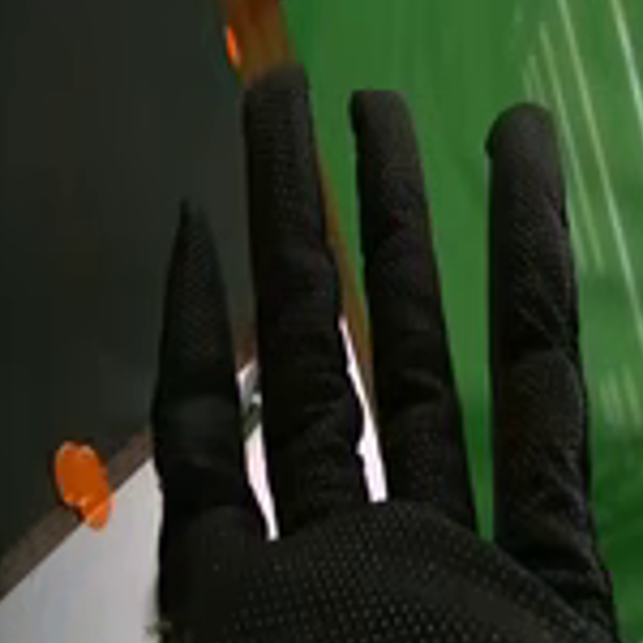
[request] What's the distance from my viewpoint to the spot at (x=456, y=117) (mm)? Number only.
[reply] 1216
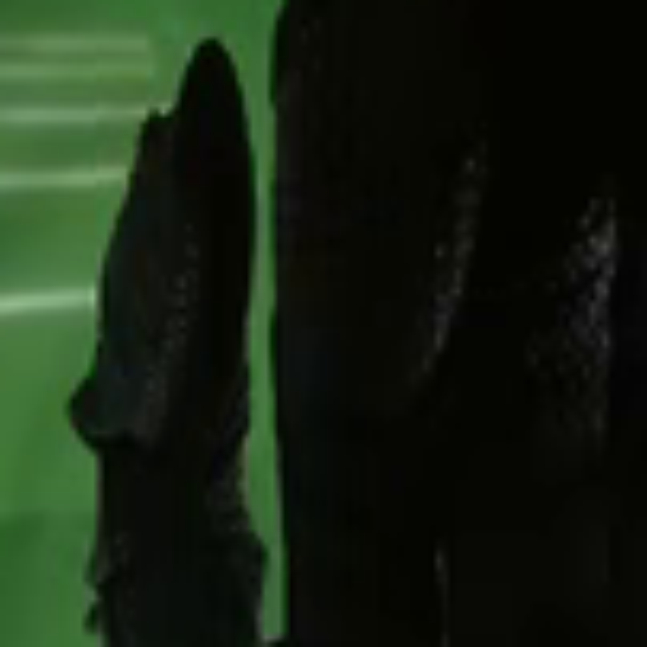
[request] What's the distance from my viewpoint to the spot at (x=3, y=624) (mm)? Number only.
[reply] 1272
